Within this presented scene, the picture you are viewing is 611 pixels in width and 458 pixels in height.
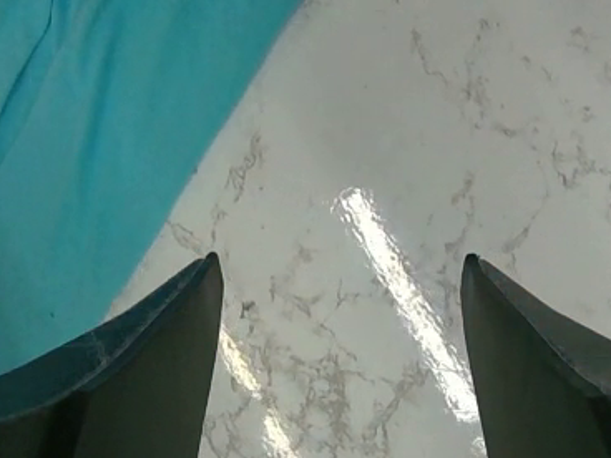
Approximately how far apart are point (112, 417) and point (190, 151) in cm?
27.8

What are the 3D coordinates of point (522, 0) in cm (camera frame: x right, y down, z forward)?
(9.3, -9.8, 26.7)

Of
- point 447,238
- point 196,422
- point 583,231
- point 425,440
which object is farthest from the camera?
point 425,440

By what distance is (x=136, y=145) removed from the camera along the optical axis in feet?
1.195

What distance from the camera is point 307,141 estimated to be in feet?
1.067

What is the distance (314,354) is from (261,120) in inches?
5.06

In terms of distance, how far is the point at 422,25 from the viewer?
11.29 inches

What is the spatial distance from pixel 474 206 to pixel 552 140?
1.84 inches

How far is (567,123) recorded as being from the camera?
0.896 ft

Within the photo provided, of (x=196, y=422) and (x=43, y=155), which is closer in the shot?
(x=196, y=422)

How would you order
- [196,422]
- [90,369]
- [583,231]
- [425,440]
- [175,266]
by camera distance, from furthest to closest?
[175,266], [425,440], [583,231], [196,422], [90,369]

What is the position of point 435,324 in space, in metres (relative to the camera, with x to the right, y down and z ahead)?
(0.065, 0.047, 0.324)

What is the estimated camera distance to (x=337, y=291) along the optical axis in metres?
0.341

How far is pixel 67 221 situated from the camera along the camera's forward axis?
0.400m

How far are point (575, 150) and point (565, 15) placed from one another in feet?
0.190

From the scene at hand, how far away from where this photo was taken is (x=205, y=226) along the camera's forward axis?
1.192ft

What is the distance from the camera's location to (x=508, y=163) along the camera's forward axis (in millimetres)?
288

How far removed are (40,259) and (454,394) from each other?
0.862 ft

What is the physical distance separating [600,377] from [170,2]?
0.983ft

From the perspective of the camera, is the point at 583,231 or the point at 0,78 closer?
the point at 583,231

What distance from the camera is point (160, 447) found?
0.106 metres

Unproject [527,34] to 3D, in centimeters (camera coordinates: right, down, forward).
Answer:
(9.6, -8.4, 27.0)
